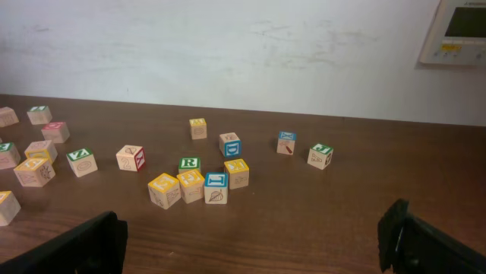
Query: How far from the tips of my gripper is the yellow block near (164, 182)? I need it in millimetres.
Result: Something like 260 mm.
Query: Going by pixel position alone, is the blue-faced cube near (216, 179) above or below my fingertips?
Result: In the image, the blue-faced cube near (216, 179) is above the fingertips.
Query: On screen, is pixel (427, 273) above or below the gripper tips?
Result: Pixel (427, 273) appears below the gripper tips in the frame.
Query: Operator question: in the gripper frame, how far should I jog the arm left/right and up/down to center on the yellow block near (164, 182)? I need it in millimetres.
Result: The alignment correction needed for the yellow block near (164, 182) in the gripper's own frame is 105 mm left and 123 mm down.
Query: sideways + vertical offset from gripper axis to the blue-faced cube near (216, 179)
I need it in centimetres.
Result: The alignment correction needed for the blue-faced cube near (216, 179) in gripper coordinates is 3.5 cm left and 12.4 cm down.
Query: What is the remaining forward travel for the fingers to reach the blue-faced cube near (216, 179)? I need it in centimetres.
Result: Roughly 21.3 cm ahead of the tips.
